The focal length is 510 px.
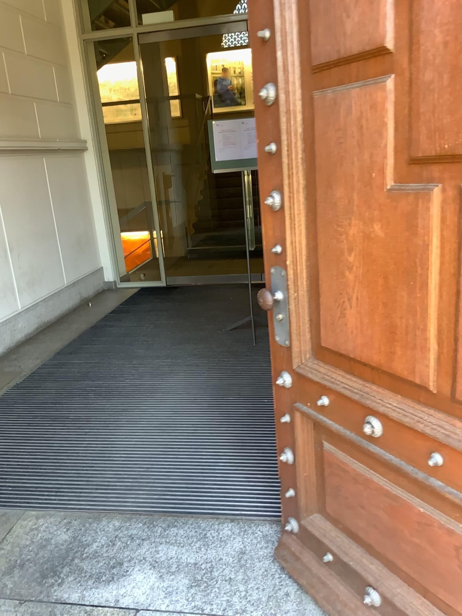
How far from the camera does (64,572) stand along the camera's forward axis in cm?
198

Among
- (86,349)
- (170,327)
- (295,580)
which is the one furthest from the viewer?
(170,327)

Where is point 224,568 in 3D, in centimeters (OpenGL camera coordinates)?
(-2, -101, -194)

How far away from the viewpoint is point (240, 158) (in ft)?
13.7

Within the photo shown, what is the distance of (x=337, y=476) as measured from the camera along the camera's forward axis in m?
1.63

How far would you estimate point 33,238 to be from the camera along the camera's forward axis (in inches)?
193

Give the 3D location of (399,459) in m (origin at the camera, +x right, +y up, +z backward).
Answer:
(0.45, -0.42, -1.36)

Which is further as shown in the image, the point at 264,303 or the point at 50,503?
the point at 50,503

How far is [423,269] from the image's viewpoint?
3.83 ft

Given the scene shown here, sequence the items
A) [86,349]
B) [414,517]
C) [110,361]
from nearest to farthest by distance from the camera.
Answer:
1. [414,517]
2. [110,361]
3. [86,349]

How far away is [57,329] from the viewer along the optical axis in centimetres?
489

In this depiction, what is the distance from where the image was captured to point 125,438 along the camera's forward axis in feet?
9.61

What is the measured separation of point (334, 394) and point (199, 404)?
1853 mm

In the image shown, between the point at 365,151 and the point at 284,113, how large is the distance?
31 centimetres

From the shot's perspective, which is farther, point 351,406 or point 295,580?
point 295,580

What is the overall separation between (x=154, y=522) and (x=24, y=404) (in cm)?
167

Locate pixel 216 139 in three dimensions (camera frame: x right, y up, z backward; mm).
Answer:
(-108, 1305, -4117)

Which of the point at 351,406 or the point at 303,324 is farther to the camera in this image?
the point at 303,324

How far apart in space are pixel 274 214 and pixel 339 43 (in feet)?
1.73

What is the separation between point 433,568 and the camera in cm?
134

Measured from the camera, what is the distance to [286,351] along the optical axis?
1690 mm

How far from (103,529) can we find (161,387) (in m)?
1.40

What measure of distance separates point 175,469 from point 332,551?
3.51 ft
